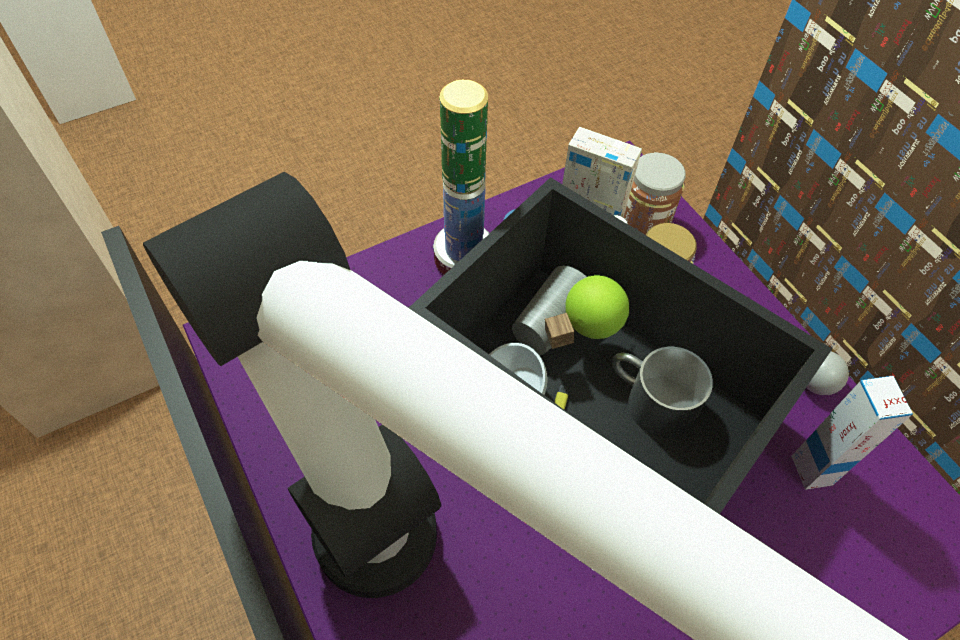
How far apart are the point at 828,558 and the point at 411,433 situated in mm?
589

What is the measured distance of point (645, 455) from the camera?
92.6 centimetres

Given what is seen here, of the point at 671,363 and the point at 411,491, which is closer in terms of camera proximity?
the point at 411,491

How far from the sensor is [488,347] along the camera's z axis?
1.005 metres

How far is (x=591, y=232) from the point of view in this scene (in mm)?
942

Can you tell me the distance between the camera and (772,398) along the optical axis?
919 mm

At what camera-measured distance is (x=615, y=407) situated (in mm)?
961

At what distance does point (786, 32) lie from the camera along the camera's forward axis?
3.981 ft

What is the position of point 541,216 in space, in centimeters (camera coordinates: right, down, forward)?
(7.7, -13.0, 95.9)

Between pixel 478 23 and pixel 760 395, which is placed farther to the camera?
pixel 478 23

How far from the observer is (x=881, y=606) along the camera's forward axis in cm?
83.8

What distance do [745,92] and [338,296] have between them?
2.478m

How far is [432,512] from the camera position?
2.495 feet

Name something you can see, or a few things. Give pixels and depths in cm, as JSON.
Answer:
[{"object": "can", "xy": [463, 221], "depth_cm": 96.5}, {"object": "ball", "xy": [830, 376], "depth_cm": 93.7}]

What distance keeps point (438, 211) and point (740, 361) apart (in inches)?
60.28

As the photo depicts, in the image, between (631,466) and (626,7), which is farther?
(626,7)

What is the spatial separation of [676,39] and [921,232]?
1.892m

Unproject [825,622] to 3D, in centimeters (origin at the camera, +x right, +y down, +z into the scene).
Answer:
(22.0, 19.3, 48.7)
